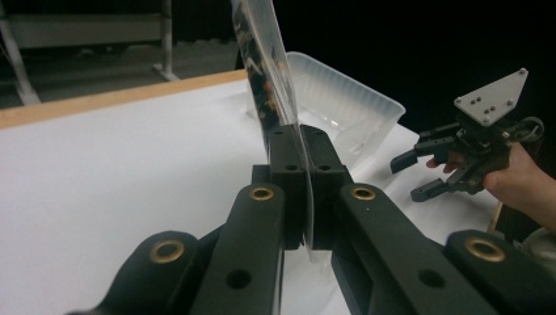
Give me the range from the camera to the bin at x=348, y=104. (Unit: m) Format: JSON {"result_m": 0.503}
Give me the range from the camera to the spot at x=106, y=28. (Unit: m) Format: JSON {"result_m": 1.529}
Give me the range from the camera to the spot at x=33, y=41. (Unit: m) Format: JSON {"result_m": 1.332}
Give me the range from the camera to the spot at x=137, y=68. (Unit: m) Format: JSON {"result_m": 1.923}
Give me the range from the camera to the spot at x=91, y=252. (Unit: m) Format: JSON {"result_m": 0.256}
